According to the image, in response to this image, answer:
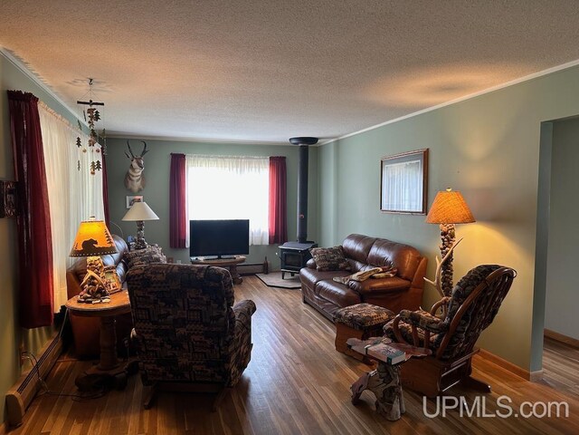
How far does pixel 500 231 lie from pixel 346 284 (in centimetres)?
175

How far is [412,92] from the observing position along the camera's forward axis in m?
3.82

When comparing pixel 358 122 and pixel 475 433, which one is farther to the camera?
pixel 358 122

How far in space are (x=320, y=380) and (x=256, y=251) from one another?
14.7 ft

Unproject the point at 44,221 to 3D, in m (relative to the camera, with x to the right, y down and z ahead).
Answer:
(-1.84, 0.03, 2.93)

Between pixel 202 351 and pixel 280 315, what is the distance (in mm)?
2325

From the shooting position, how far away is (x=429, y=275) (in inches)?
179

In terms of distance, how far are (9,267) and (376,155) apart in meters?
4.58

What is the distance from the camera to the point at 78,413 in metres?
2.77

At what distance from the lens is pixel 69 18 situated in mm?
2201

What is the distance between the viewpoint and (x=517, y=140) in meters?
3.42

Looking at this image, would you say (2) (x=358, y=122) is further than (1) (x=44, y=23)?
Yes

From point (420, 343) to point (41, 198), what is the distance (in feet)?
10.1

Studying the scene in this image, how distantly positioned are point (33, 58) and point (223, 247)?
14.2 ft

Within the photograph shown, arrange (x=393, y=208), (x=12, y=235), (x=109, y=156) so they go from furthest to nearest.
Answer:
(x=109, y=156)
(x=393, y=208)
(x=12, y=235)

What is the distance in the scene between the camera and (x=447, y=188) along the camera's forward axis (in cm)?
412

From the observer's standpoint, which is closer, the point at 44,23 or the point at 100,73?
the point at 44,23

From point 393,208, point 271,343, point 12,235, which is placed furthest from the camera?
point 393,208

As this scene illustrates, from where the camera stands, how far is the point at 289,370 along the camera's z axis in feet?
11.4

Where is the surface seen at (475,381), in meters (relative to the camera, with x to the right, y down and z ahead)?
(1.51, 1.32, 3.16)

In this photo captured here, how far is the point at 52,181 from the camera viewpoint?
131 inches

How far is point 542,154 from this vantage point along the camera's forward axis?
127 inches

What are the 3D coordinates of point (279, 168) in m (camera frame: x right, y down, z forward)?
(-0.20, -0.95, 7.54)
